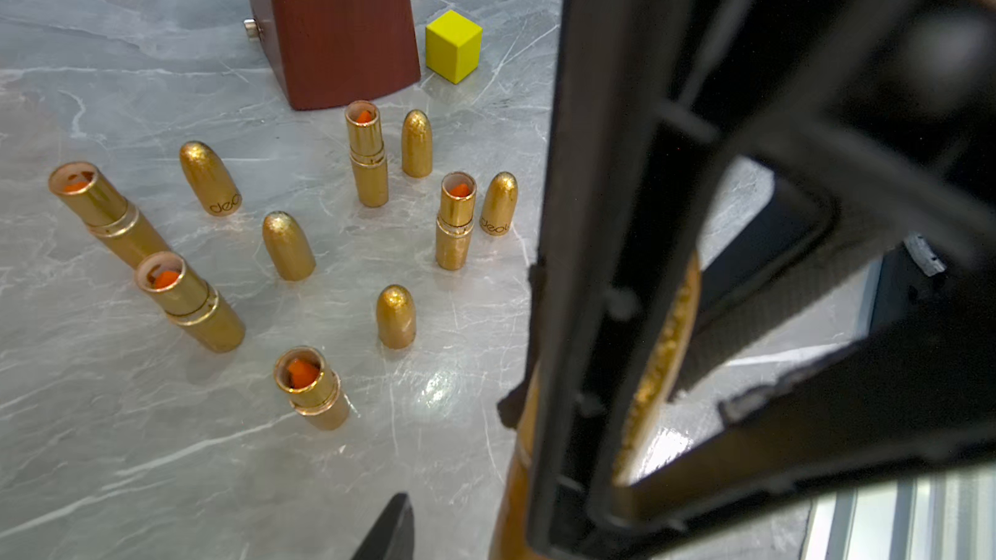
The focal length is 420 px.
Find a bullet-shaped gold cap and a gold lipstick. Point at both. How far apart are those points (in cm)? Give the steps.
Bullet-shaped gold cap: pixel (284, 237), depth ≈ 19.5 cm
Gold lipstick: pixel (114, 221), depth ≈ 17.7 cm
Gap in the image plane ≈ 6.3 cm
Depth gap = 19.5 - 17.7 = 1.8 cm
Straight-line distance = √(gap in the image plane² + depth gap²) = √(6.3² + 1.8²) = 6.6 cm
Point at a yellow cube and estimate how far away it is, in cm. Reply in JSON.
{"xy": [452, 33], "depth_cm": 29.0}
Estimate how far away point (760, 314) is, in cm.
7.5
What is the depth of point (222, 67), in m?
0.281
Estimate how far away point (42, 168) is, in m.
0.226
